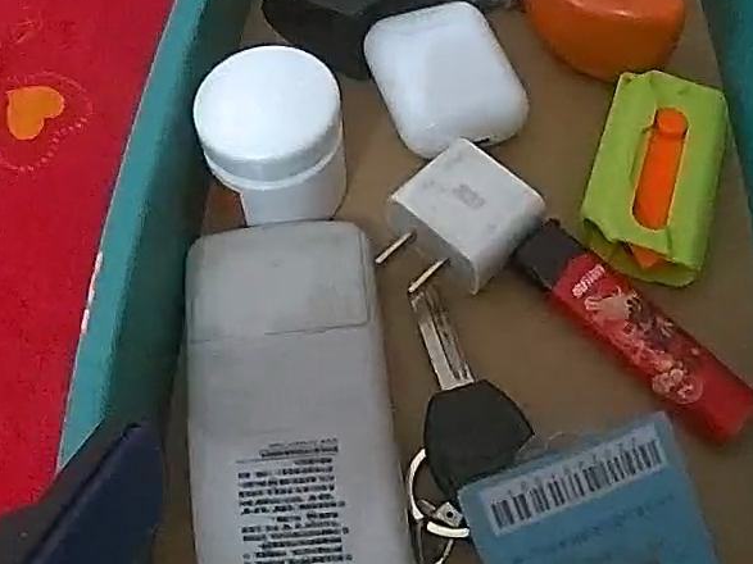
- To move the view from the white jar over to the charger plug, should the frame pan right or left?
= right
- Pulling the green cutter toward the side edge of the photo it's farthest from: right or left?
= left
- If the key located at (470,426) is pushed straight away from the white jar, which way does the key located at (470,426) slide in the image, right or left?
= right
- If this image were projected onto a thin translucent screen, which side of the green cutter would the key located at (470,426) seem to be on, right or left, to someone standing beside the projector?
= left
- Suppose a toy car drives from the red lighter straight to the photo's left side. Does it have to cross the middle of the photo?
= yes
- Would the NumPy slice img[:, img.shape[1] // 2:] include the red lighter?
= yes
